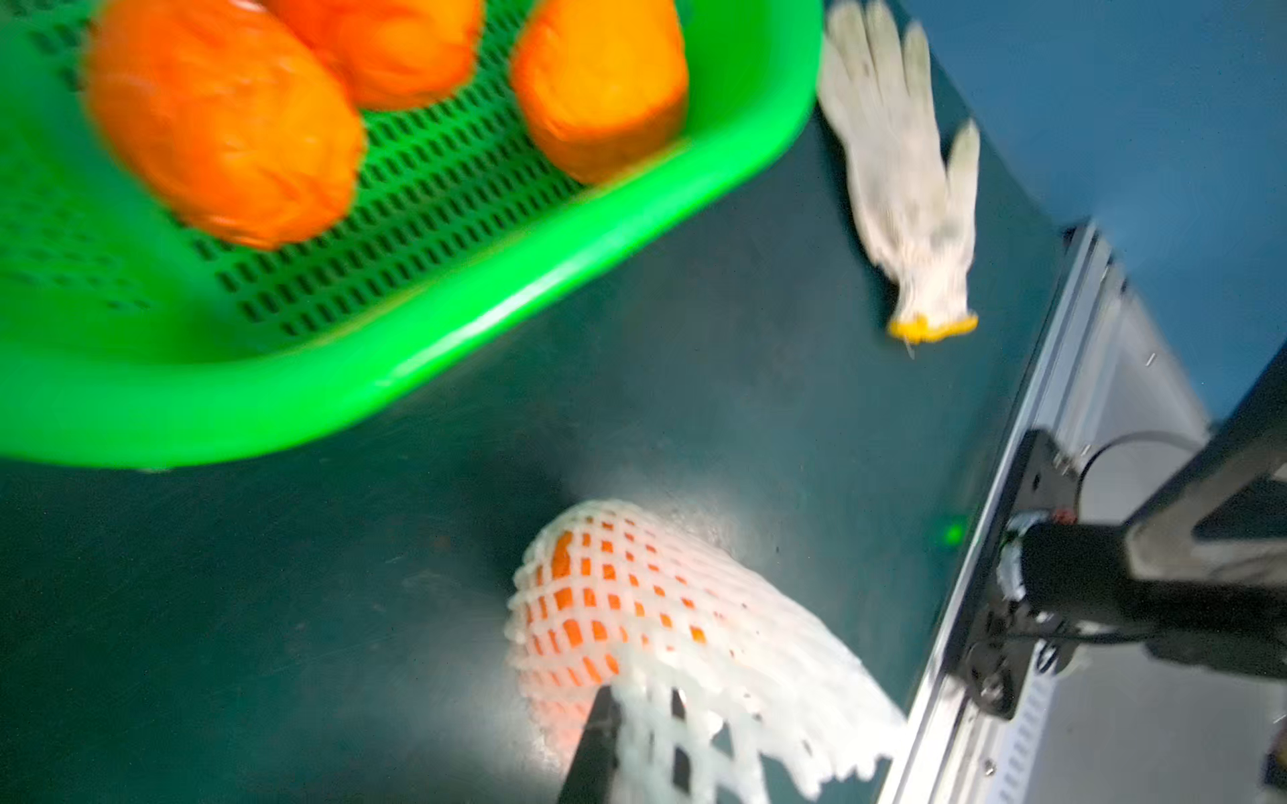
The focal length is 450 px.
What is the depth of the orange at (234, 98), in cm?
11.4
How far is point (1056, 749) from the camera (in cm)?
33.4
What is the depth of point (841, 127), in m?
0.28
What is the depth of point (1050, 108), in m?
0.35
